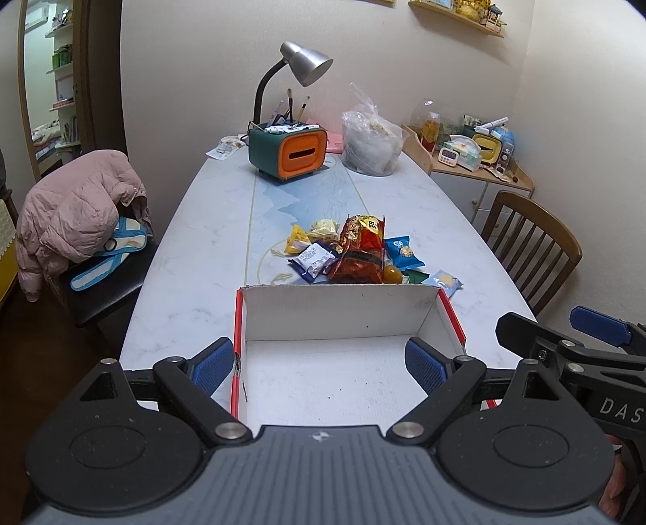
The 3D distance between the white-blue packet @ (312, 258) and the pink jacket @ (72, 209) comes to 87.9 cm.
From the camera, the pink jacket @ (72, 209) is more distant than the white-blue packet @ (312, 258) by 20.1 cm.
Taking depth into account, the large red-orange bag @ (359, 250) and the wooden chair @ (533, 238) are 96.5 cm apart.
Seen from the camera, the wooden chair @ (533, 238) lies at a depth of 103.2 cm.
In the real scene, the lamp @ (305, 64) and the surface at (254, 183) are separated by 43.2 cm, point to point.
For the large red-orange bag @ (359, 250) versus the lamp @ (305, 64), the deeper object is the lamp.
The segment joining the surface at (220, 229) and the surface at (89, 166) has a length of 74.6 cm.
